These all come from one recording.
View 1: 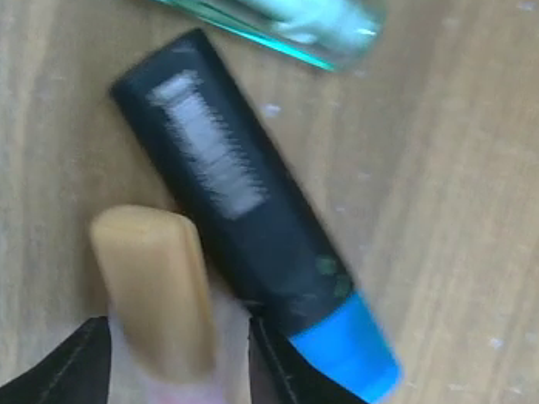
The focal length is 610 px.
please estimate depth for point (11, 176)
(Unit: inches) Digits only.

5.3

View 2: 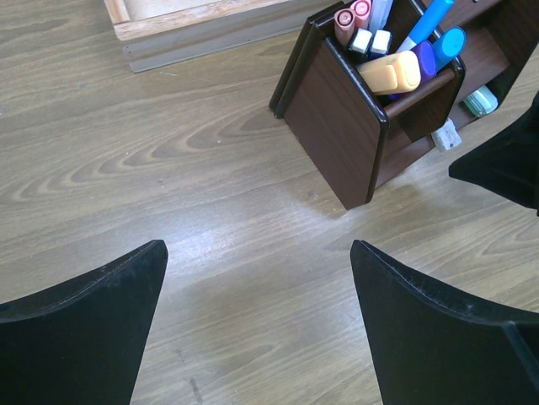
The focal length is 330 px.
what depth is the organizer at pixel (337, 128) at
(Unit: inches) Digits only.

10.4

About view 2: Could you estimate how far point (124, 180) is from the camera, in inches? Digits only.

12.5

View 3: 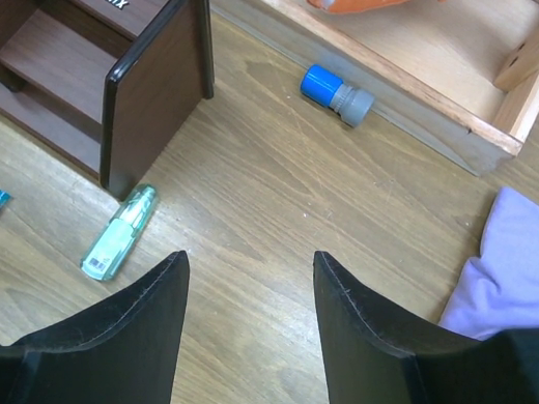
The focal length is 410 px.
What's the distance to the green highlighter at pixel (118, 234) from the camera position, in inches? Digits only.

12.6

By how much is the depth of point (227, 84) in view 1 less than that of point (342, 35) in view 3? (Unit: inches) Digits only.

8.6

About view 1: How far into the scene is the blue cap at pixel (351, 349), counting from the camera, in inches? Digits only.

6.1

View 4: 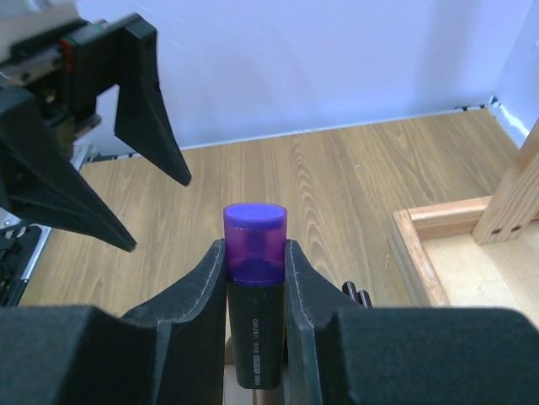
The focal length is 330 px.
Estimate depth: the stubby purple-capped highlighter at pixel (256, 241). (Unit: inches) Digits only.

5.0

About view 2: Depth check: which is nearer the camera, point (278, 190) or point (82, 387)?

point (82, 387)

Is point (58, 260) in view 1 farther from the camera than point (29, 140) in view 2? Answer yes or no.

no

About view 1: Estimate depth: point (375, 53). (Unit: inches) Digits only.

5.8

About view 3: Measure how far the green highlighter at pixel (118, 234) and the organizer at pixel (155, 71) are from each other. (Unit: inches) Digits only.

5.3

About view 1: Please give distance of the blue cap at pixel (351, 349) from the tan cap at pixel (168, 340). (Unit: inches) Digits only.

1.9

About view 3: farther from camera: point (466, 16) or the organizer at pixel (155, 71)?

point (466, 16)

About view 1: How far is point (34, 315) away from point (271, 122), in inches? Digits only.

3.0

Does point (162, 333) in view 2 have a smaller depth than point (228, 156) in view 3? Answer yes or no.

yes

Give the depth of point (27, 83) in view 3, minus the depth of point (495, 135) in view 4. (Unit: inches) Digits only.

-7.6

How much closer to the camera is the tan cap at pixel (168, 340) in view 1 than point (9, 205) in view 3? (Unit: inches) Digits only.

7.6

